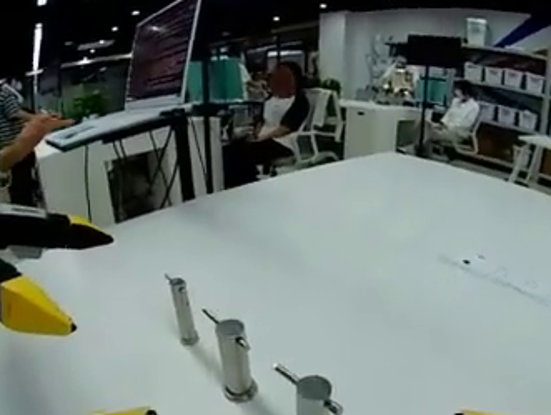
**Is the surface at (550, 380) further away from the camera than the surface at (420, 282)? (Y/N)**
N

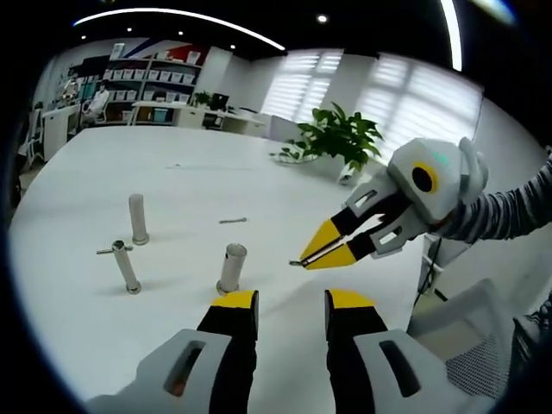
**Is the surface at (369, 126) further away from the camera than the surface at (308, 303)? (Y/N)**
Y

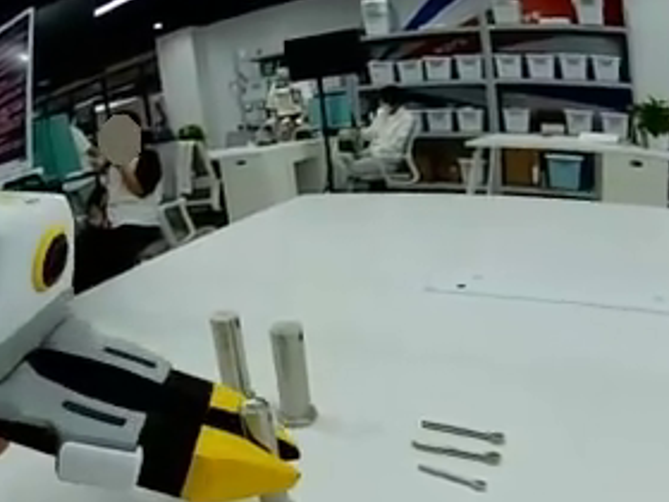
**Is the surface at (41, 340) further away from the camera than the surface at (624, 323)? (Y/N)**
N

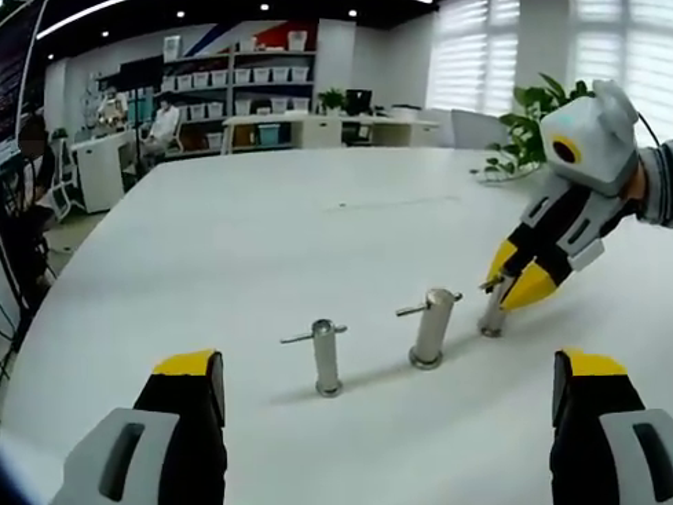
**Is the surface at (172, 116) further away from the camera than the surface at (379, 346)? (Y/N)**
Y

